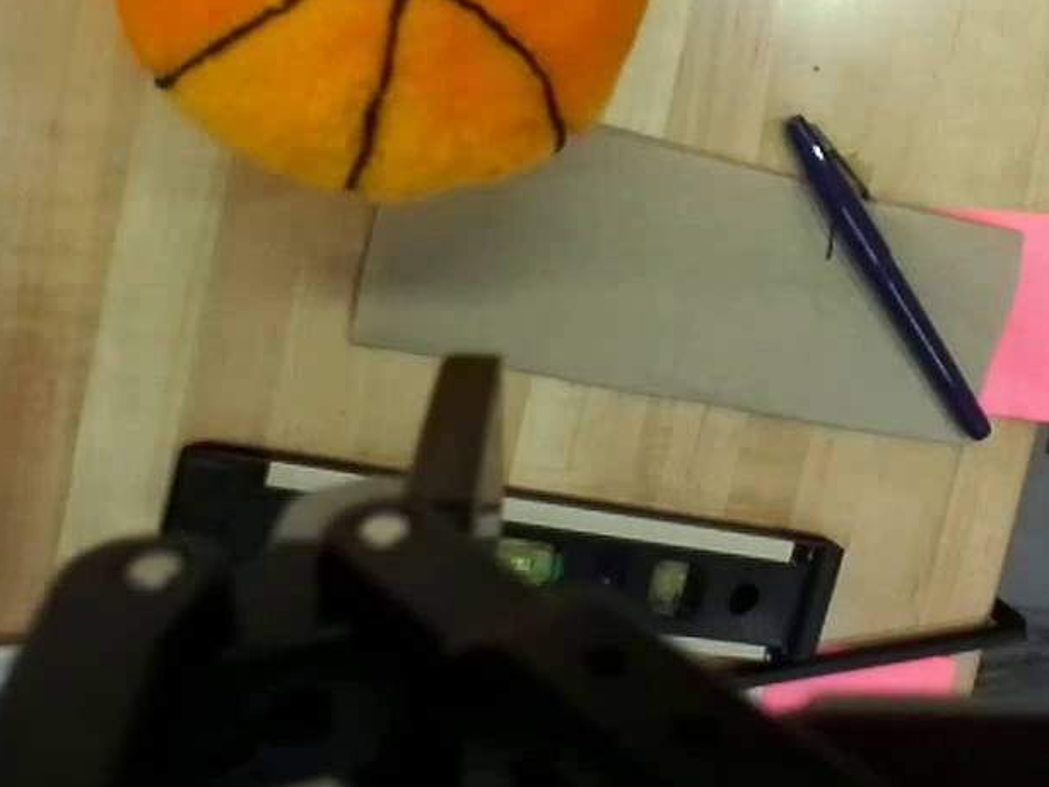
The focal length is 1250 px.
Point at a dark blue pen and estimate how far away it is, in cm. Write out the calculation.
Location: (843, 204)
Edge pixels: (790, 118), (977, 440)
Apparent size = sqrt((977 - 790)^2 + (440 - 118)^2) = 372 px
Actual size: about 13.3 cm
Depth = focal length * actual size / apparent size = 1250 * 13.3 / 372 = 44.7 cm
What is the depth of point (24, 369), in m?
0.354
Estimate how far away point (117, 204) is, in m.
0.356
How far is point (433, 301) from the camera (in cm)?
38.4
